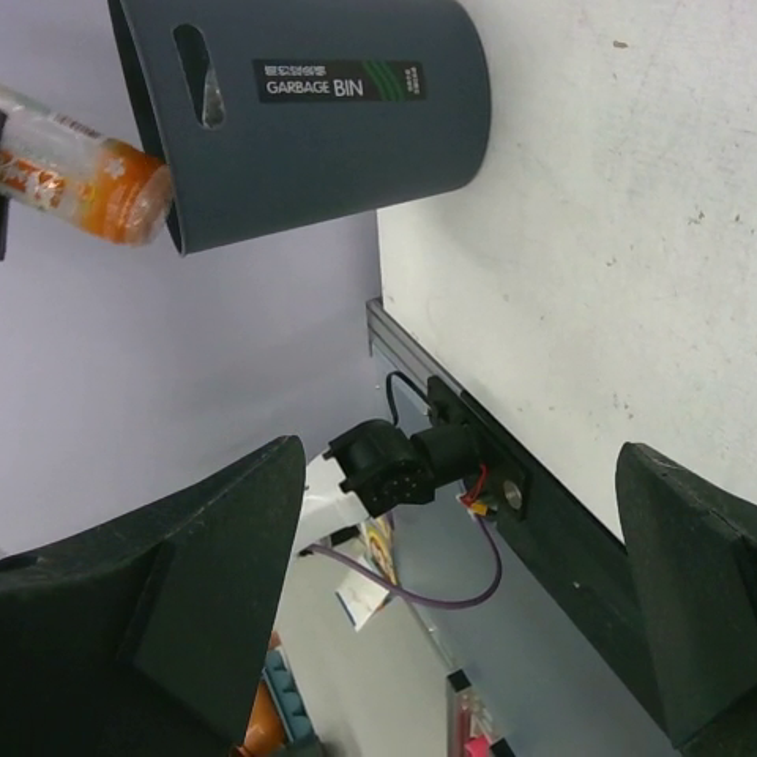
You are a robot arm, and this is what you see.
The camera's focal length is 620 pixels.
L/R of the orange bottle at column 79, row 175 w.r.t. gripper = left
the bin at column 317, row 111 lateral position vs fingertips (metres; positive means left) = 0.10
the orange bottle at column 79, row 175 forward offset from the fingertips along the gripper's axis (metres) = 0.27
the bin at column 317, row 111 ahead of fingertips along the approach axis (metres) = 0.32
